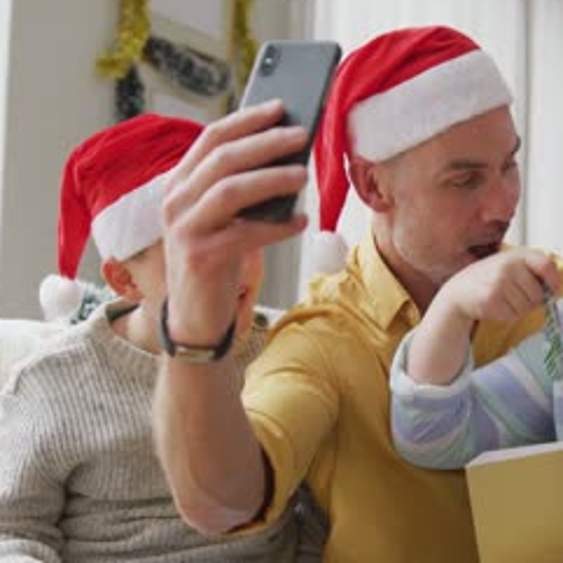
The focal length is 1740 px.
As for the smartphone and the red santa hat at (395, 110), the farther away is the red santa hat.
